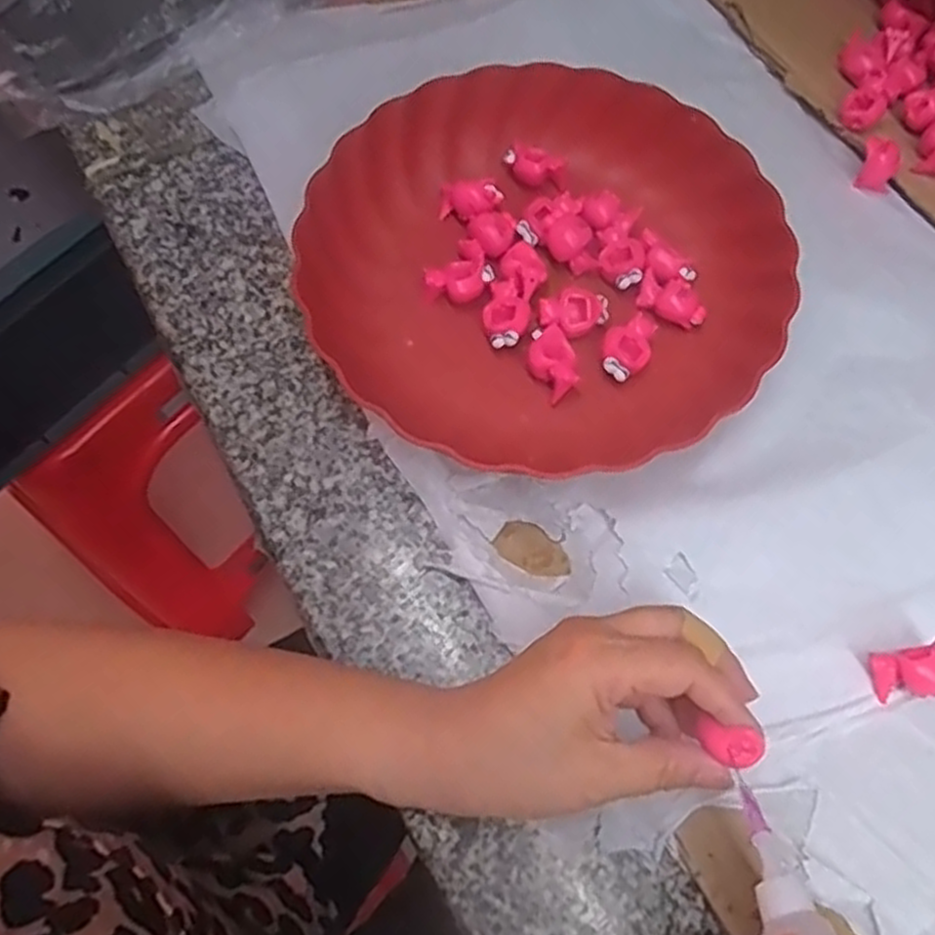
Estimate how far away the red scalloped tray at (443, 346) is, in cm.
40.9
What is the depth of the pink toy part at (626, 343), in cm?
40.0
